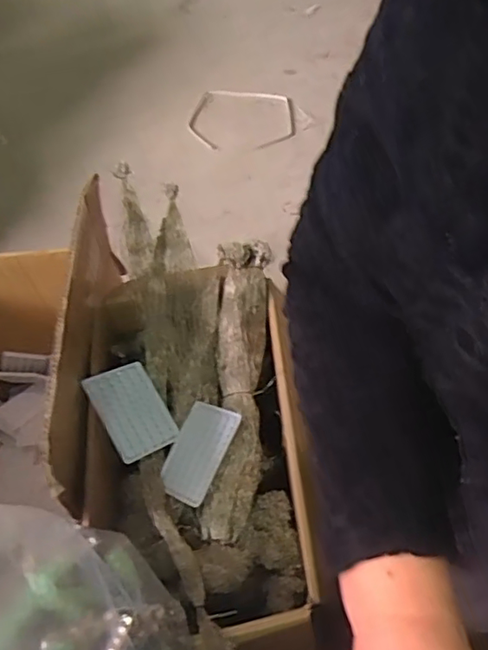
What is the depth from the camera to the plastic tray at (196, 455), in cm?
80.0
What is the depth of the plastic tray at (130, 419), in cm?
82.1
